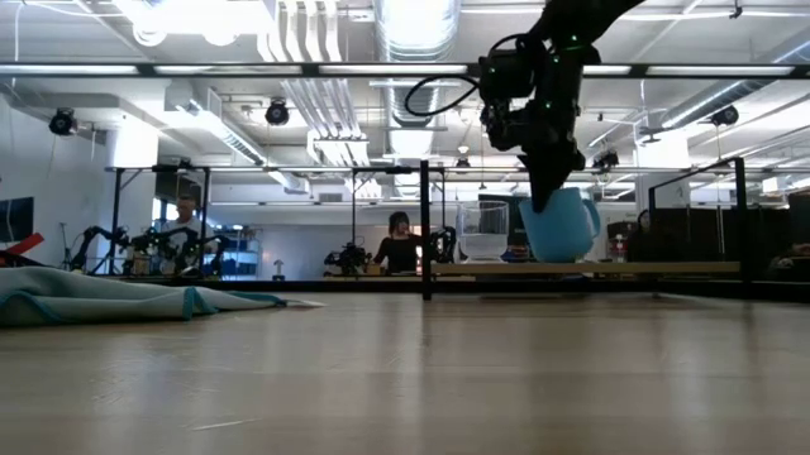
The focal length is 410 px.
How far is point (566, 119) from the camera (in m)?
0.525
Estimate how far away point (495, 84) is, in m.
0.571
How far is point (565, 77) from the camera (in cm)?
52.1
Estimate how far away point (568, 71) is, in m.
0.522
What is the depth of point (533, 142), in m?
0.469
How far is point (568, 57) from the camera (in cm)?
52.1
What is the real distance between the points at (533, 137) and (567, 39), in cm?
16.3
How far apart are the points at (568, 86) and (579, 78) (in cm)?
2.2
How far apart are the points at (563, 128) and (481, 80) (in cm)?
13.5
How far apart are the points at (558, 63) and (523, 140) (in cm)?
13.1
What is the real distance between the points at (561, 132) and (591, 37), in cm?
14.2
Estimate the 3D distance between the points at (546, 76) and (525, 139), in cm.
11.8
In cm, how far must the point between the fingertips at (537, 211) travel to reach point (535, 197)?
2.1
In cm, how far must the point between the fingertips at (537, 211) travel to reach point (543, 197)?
2.3
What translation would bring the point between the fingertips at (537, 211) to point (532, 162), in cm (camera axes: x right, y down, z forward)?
-1.2, -6.4, -1.7
